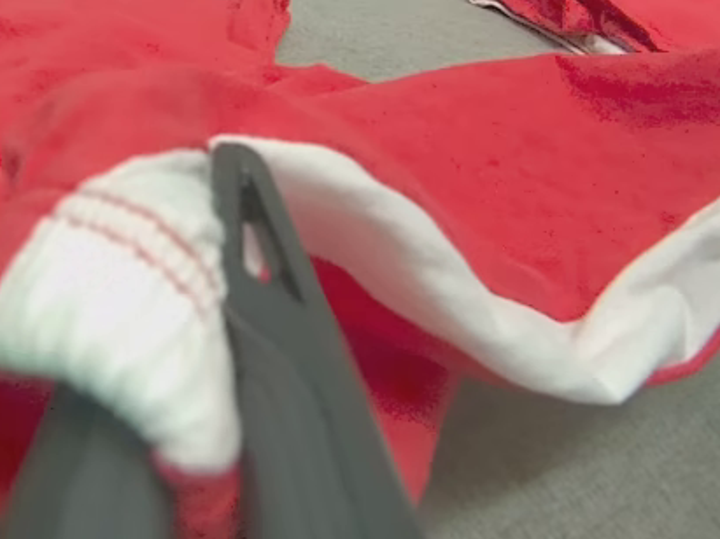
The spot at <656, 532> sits 235 mm from the camera.
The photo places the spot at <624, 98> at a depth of 256 mm.
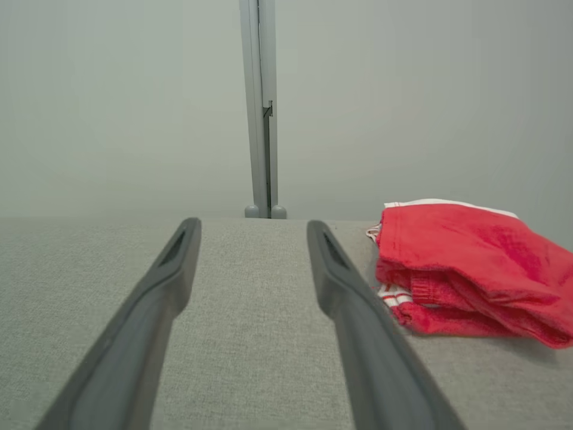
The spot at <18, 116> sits 688 mm from the camera.
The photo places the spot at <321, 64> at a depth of 601 mm.
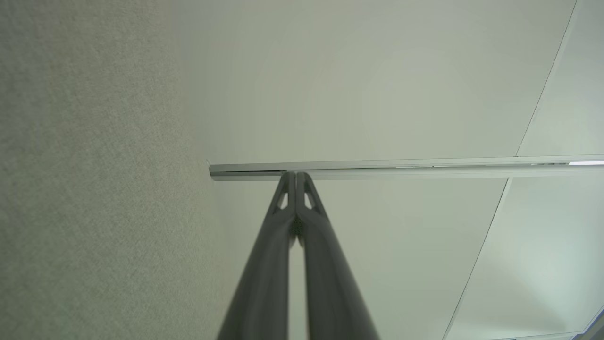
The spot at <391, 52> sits 604 mm from the camera.
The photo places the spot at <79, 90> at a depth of 161 mm.
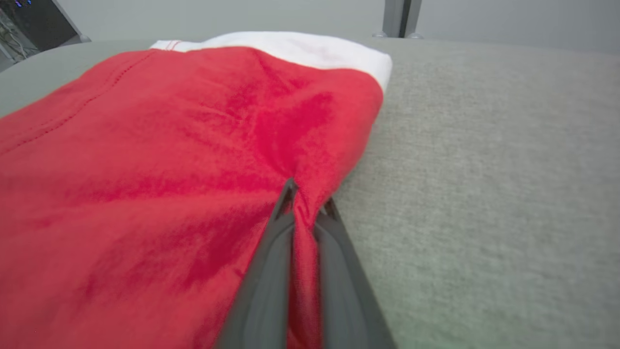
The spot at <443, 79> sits 164 mm from the camera.
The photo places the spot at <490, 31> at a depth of 414 mm.
